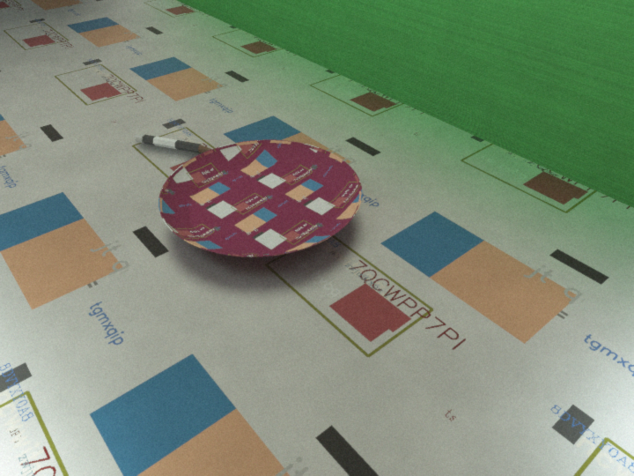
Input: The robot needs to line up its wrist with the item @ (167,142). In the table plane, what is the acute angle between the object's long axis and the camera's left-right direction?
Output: roughly 18°
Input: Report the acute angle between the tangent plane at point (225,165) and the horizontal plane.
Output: roughly 29°
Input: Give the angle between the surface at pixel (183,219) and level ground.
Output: roughly 28°
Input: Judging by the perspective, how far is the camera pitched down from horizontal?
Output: roughly 40°
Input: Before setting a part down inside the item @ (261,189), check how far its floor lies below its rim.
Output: roughly 1.7cm
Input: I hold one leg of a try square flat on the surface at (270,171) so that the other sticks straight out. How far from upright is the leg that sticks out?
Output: roughly 0°
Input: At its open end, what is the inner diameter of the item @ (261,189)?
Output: roughly 19.3cm
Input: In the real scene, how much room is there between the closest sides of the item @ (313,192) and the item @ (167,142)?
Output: roughly 2.6cm
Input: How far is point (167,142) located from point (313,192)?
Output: roughly 19.7cm
